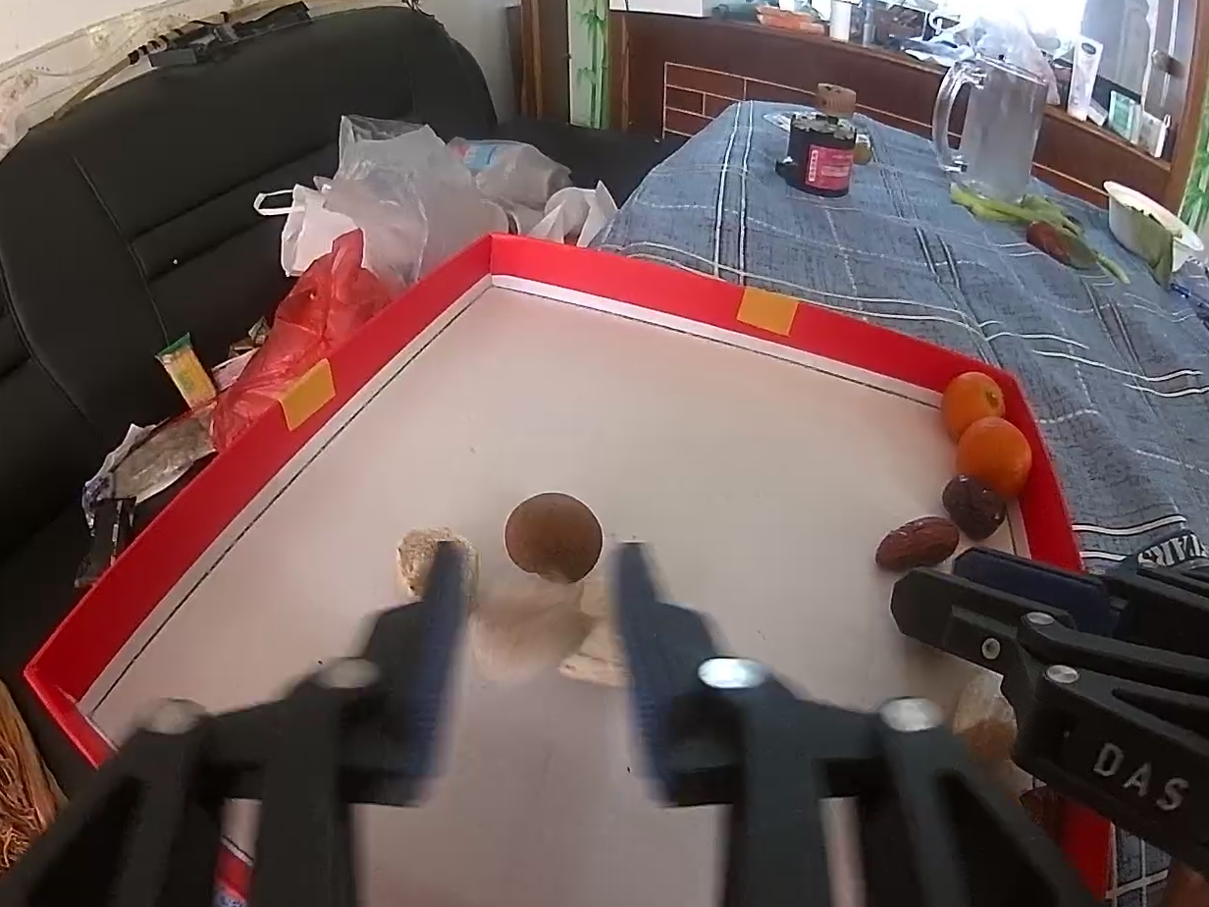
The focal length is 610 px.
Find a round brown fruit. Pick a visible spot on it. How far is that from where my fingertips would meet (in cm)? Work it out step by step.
Where the fingertips would meet: pixel (537, 560), depth ≈ 13.1 cm
Round brown fruit: pixel (552, 533), depth ≈ 14.9 cm
Forward = object depth − fingertip depth = 14.9 − 13.1 = 1.8 cm
Right of the fingertips ≈ 0.4 cm
Down from the fingertips ≈ -0.2 cm
Distance = √(forward² + right² + down²) = √(1.8² + 0.4² + (-0.2)²) = 1.9 cm
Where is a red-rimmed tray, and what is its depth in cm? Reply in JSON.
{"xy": [754, 435], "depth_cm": 21.3}
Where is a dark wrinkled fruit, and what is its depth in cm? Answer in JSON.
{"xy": [923, 542], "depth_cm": 15.7}
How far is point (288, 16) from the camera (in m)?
0.918
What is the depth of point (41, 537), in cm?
59.4
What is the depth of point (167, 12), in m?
0.779
